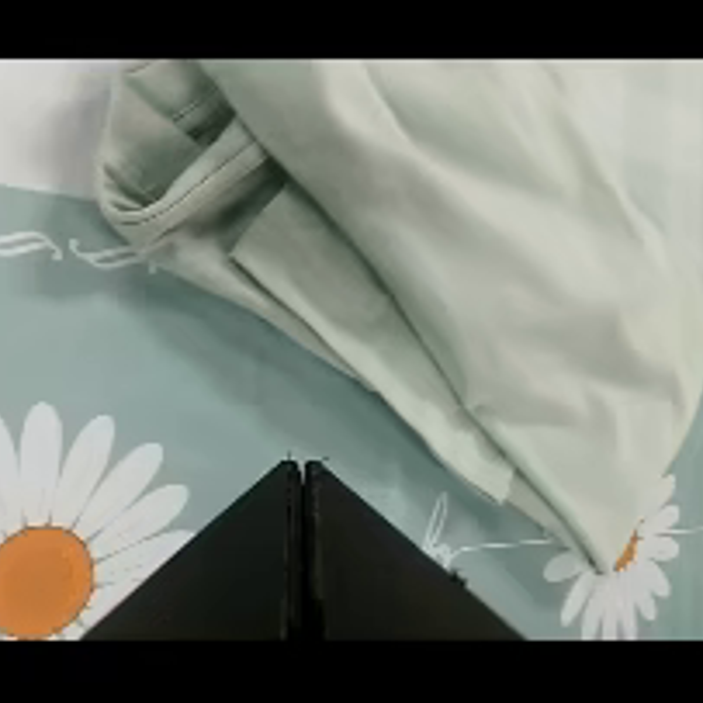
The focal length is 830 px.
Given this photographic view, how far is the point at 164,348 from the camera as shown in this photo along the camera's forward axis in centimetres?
30.2

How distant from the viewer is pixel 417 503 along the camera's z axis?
37.3cm

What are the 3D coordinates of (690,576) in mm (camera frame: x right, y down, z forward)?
(202, 134, 503)

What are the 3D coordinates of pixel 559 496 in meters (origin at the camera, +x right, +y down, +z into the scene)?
(0.093, 0.065, 0.376)

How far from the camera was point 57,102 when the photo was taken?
0.281 meters

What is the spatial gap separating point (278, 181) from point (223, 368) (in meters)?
0.077

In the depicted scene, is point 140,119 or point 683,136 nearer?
point 140,119

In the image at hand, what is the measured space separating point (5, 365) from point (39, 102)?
90 millimetres

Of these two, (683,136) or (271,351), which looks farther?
(683,136)

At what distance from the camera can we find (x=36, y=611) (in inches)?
10.59

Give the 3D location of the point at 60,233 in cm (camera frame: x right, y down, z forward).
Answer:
(-9.9, -4.0, 28.0)

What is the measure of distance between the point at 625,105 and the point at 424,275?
210 mm

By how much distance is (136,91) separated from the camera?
0.298 meters

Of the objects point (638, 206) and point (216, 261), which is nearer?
point (216, 261)

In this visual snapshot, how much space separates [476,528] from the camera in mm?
395

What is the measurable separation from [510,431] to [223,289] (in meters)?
0.140

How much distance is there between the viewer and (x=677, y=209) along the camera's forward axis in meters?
0.499

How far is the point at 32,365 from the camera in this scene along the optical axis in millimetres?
272

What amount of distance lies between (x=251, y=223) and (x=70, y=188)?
0.069 m

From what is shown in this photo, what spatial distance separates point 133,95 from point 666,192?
0.326m

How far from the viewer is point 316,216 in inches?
12.86
